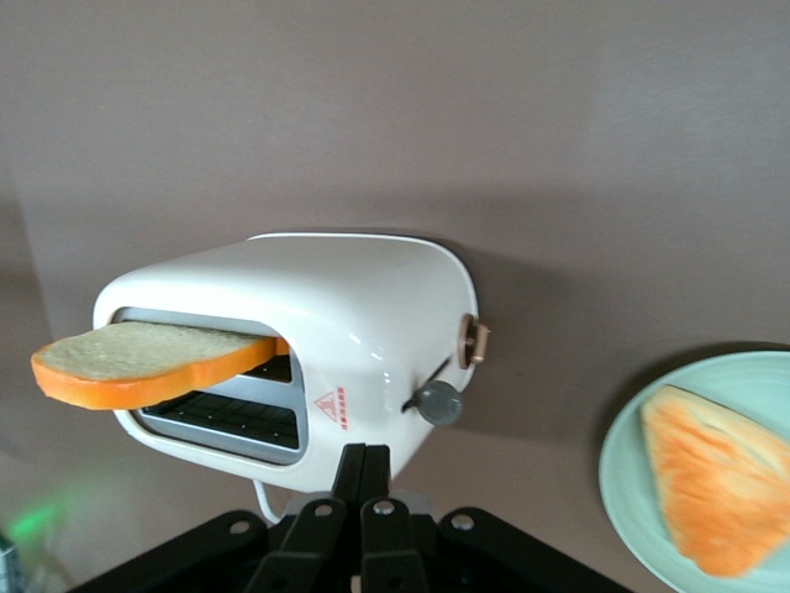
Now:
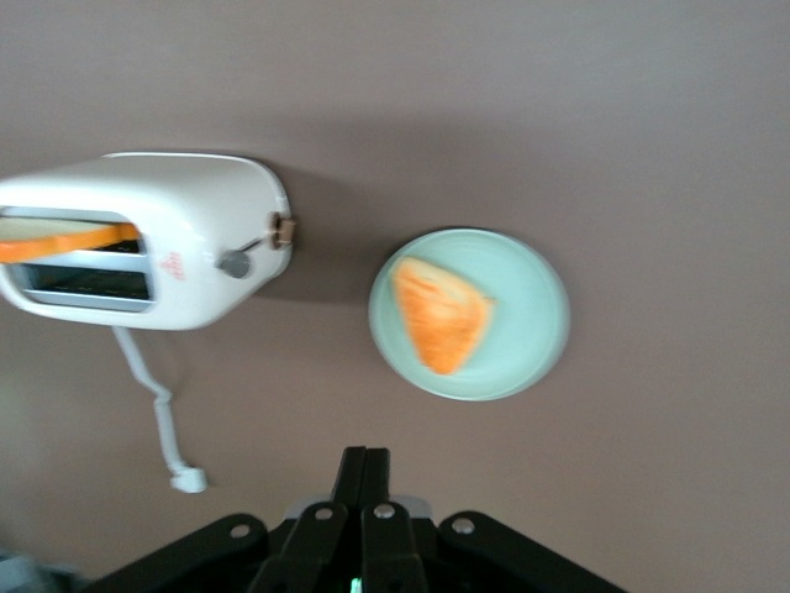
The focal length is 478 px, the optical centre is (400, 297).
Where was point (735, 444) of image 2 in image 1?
out of view
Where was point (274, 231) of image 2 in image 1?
[464, 342]
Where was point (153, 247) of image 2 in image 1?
[310, 377]
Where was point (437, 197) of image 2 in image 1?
[722, 295]
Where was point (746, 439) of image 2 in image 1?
out of view
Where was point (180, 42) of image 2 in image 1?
[352, 99]
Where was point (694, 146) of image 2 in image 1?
out of view
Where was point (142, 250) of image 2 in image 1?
[295, 379]
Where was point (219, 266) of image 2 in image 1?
[402, 406]
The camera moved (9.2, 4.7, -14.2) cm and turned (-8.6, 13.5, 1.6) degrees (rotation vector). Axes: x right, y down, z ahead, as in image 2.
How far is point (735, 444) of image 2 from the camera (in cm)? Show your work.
In image 1: out of view, so can't triangulate
Estimated depth ≈ 52.2 cm
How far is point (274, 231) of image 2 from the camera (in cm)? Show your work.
In image 1: (464, 342)
Lens distortion: small
Without the rotation = (464, 342) rotated by (8.6, -13.5, -1.6) degrees = (351, 270)
Parallax in x = 351 - 274 = 77 px
Pixels from centre = 351 - 400 = -49 px
Depth = (focal length × move right - pixels from centre × move ahead) / parallax = (478 × 9.2 - (-49) × (-14.2)) / 77 = (4397.6 - 695.8) / 77 = 3701.8 / 77 = 48.1 cm
